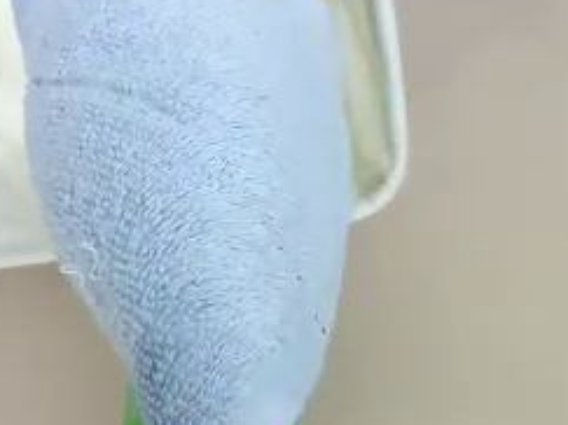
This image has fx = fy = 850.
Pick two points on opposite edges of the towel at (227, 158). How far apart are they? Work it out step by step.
Actual span ~ 5.9 cm
Edges: (36, 184), (347, 143)
Span in the image = sqrt((347 - 36)**2 + (184 - 143)**2) = 314 px
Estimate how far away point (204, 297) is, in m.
0.133
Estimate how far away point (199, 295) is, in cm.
13.4
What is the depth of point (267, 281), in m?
0.137
